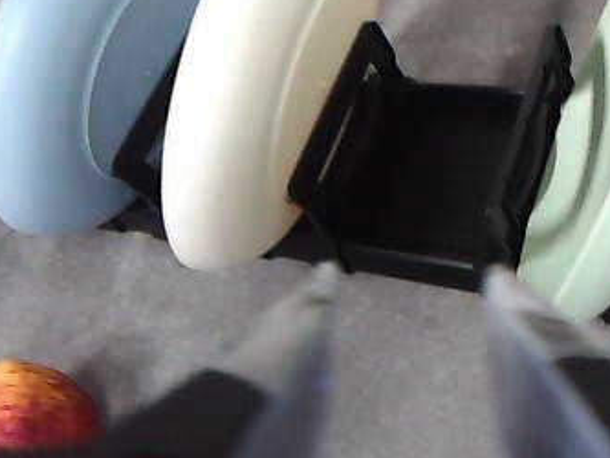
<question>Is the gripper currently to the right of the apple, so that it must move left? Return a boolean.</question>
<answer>true</answer>
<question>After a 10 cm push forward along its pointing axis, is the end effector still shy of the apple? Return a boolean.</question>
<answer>true</answer>
